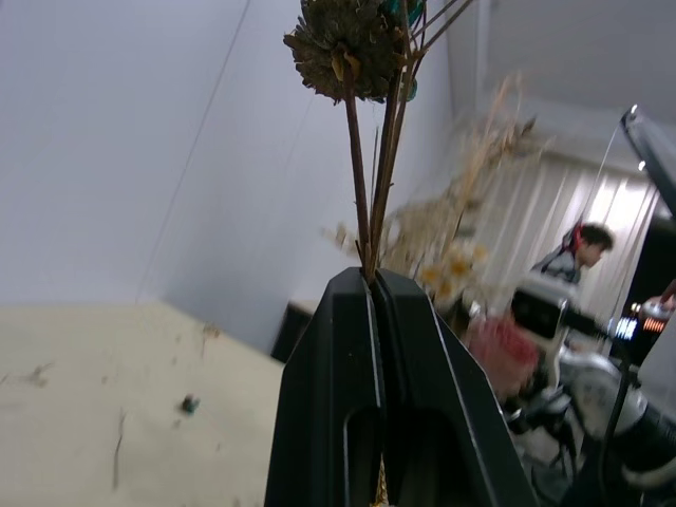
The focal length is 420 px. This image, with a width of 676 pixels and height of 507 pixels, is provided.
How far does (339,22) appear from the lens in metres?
0.104

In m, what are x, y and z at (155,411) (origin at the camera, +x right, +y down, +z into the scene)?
(-0.203, 0.175, 0.461)

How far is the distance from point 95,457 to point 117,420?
5.8 cm

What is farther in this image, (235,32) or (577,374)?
(235,32)

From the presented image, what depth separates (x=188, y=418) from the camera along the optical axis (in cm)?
47.3

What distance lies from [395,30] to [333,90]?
0.021m

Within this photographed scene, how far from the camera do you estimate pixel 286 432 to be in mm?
59

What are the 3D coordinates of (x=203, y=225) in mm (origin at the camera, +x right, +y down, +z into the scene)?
(-276, -61, 854)

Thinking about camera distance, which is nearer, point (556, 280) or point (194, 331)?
point (556, 280)

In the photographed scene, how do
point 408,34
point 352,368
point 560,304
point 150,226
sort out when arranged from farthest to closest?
point 150,226
point 560,304
point 408,34
point 352,368

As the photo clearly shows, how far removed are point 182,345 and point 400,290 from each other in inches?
27.21

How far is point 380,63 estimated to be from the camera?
105 millimetres

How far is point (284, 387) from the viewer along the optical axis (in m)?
0.065

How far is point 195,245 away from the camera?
2.807 feet

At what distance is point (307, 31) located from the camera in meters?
0.108

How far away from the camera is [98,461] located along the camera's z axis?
0.359 meters

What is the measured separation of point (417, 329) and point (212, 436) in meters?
0.463

